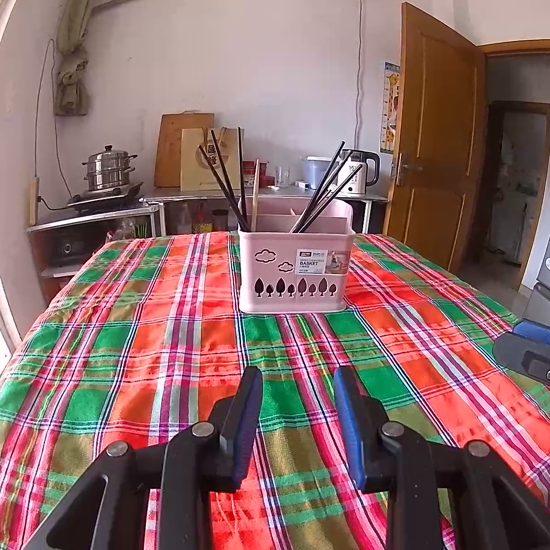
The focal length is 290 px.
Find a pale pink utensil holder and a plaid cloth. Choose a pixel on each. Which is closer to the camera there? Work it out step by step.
Pale pink utensil holder: pixel (281, 280), depth ~ 37.3 cm
Plaid cloth: pixel (132, 355), depth ~ 28.0 cm
Comparison: 28.0 < 37.3
Closer to the camera: plaid cloth
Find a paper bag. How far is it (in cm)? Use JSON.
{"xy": [197, 176], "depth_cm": 127.7}
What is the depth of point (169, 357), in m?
0.284
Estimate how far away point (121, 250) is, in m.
0.554
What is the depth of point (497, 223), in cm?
297.7
